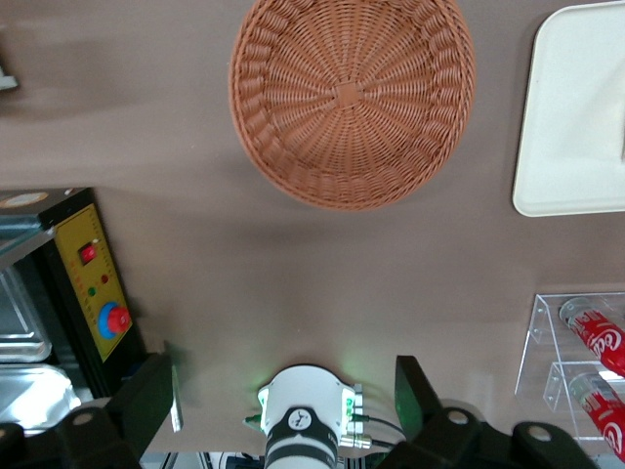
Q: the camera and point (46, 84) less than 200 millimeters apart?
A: No
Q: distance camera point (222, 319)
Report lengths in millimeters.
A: About 681 millimeters
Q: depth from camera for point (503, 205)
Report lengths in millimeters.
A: About 560 millimeters
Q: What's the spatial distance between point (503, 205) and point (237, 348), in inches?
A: About 20.3 inches
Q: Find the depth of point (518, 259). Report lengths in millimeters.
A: About 597 millimeters
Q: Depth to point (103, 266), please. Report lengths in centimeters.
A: About 59.7 centimeters
